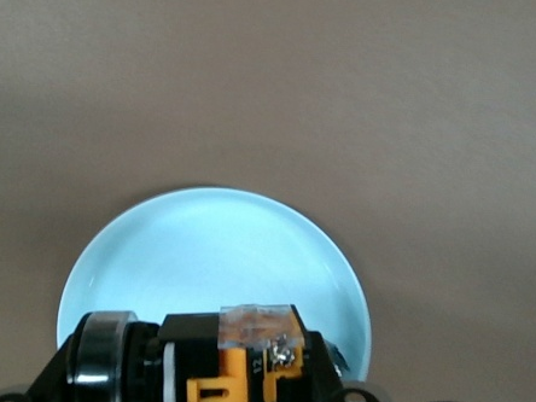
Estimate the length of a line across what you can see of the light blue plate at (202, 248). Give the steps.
True size ≈ 16.5 cm
Edge pixels: (78, 259), (361, 292)
Apparent size = √((361 − 78)² + (292 − 259)²) = 285 px
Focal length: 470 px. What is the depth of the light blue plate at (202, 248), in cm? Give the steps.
Distance = focal length × true size ÷ apparent size = 470 × 16.5 ÷ 285 = 27.2 cm
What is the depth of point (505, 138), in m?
0.274
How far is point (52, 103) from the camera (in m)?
0.276
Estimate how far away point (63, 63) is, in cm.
27.3
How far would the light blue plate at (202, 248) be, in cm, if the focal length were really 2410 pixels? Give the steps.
Distance = focal length × true size ÷ apparent size = 2410 × 16.5 ÷ 285 = 139.5 cm
